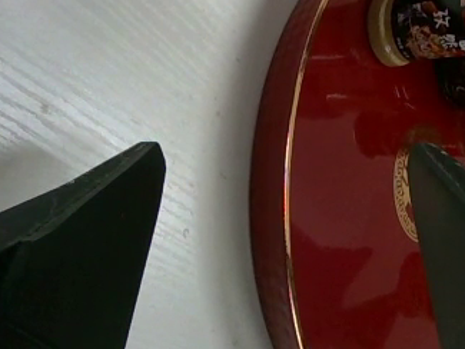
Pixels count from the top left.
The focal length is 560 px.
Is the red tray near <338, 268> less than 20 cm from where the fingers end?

Yes

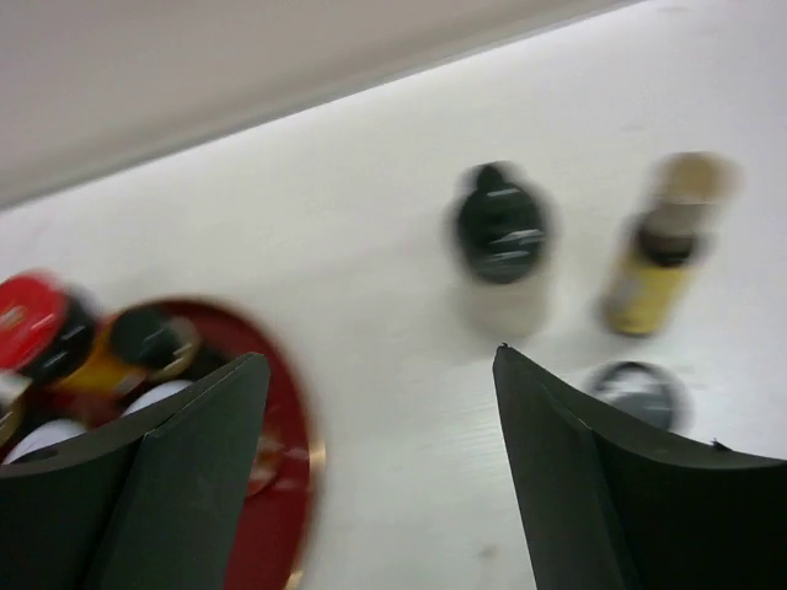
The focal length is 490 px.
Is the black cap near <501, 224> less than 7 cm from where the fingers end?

No

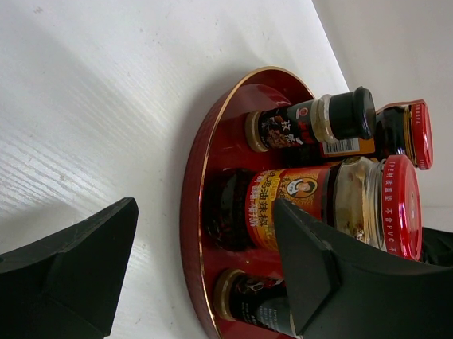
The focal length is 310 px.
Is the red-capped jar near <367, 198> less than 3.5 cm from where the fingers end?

No

